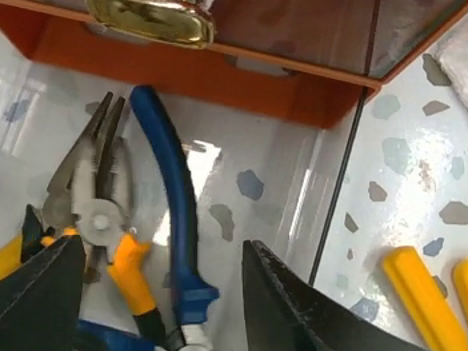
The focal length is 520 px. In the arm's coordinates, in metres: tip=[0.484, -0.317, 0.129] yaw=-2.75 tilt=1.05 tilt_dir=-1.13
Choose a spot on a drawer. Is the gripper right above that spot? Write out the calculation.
Drawer: pixel (266, 174)
Spot straight below the gripper: (182, 257)
Gap right in the picture ≈ 0.039 m
Gap up in the picture ≈ 0.042 m
Picture right, in the arm's axes = (cos(yaw), sin(yaw)) = (cos(-2.75), sin(-2.75)) = (-0.924, -0.382)
Picture up, in the arm's axes = (-sin(yaw), cos(yaw)) = (0.382, -0.924)
Move = gap right * picture right + gap up * picture up = 0.039 * (-0.924, -0.382) + 0.042 * (0.382, -0.924) = (-0.020, -0.054) m
Target = tip + move = (0.484, -0.317) + (-0.020, -0.054) = (0.464, -0.371) m
Distance to move = sqrt((-0.020)^2 + (-0.054)^2) = 0.058 m
Lined up (within 0.02 m)? 0.058 >= 0.02, so no
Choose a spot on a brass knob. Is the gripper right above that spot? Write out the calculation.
Brass knob: pixel (156, 7)
Spot straight below the gripper: (182, 257)
Gap right in the picture ≈ -0.001 m
Gap up in the picture ≈ 0.069 m
Picture right, in the arm's axes = (cos(yaw), sin(yaw)) = (cos(-2.75), sin(-2.75)) = (-0.924, -0.382)
Picture up, in the arm's axes = (-sin(yaw), cos(yaw)) = (0.382, -0.924)
Move = gap right * picture right + gap up * picture up = -0.001 * (-0.924, -0.382) + 0.069 * (0.382, -0.924) = (0.027, -0.063) m
Target = tip + move = (0.484, -0.317) + (0.027, -0.063) = (0.511, -0.380) m
Distance to move = sqrt(0.027^2 + (-0.063)^2) = 0.069 m
Lined up (within 0.02 m)? 0.069 >= 0.02, so no
